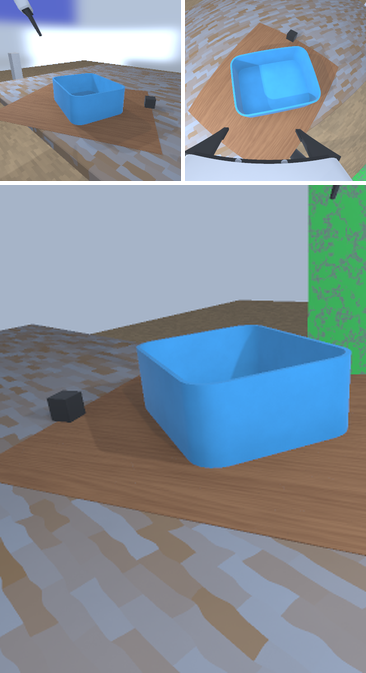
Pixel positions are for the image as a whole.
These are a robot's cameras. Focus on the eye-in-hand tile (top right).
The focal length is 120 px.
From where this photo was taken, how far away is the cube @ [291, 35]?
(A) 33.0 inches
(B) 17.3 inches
(B)
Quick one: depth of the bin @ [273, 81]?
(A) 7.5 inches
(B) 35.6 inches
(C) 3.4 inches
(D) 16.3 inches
(D)
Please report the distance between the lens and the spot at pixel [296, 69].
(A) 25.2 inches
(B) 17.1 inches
(B)
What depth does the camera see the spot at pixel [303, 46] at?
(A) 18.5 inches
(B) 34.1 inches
(A)
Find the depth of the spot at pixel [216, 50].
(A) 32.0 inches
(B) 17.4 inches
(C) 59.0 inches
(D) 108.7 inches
(B)
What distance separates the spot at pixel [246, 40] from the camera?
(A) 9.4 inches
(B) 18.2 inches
(B)
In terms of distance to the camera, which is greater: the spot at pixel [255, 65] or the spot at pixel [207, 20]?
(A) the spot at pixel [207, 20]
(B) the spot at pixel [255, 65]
(A)
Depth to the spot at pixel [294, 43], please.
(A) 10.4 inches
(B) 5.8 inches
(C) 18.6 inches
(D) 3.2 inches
(C)
